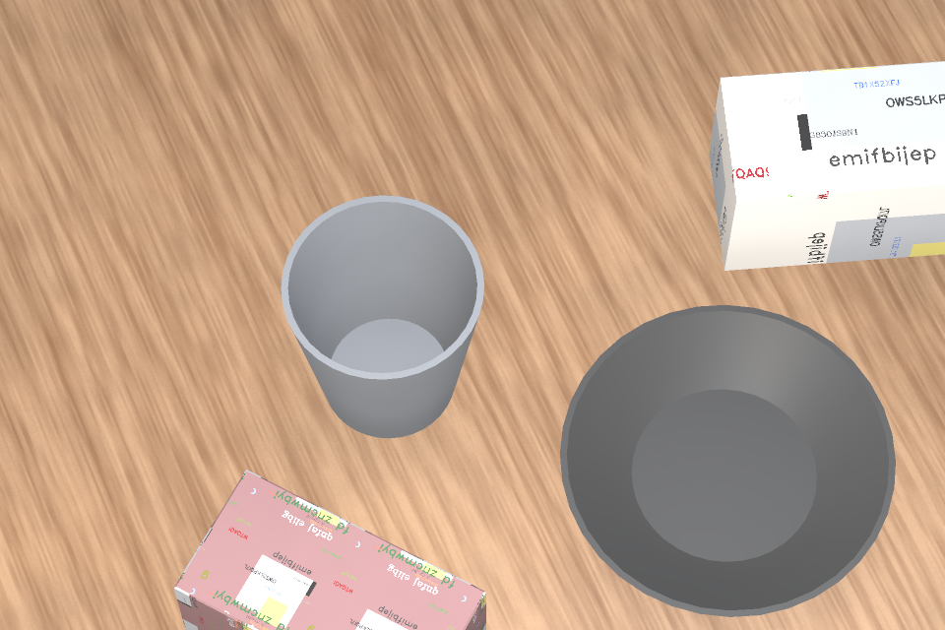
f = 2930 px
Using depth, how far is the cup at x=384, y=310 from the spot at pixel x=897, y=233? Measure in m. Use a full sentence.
In the real scene, the cup at x=384, y=310 and the spot at pixel x=897, y=233 are separated by 0.24 m, point to point.
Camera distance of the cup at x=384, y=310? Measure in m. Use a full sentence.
From the lens, the cup at x=384, y=310 is about 1.34 m away.
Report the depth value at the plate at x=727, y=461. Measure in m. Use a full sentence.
The plate at x=727, y=461 lies at roughly 1.32 m from the camera.
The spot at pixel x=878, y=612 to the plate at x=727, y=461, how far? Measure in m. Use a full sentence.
The plate at x=727, y=461 lies at a distance from the spot at pixel x=878, y=612 of about 0.10 m.
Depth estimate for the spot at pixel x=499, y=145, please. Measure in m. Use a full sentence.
In this image, the depth of the spot at pixel x=499, y=145 is roughly 1.39 m.
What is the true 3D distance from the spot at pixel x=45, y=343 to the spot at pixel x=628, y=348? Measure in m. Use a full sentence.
The actual distance between the spot at pixel x=45, y=343 and the spot at pixel x=628, y=348 is close to 0.27 m.
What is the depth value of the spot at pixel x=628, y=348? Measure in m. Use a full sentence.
The spot at pixel x=628, y=348 lies at roughly 1.32 m from the camera.
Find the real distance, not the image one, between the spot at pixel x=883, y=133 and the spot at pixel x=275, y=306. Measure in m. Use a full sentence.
The distance of the spot at pixel x=883, y=133 from the spot at pixel x=275, y=306 is about 0.29 m.
